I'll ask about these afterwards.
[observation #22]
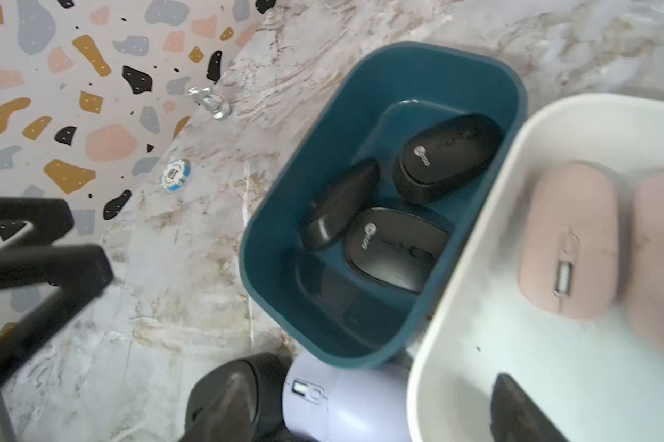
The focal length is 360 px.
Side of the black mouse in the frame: right.
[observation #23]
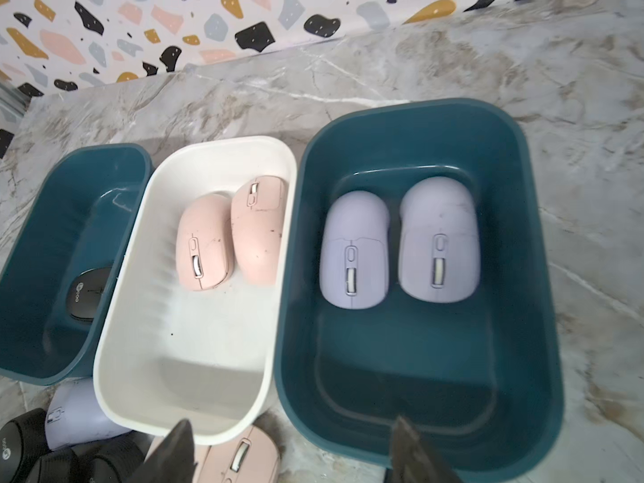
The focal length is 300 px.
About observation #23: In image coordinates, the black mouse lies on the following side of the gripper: left.
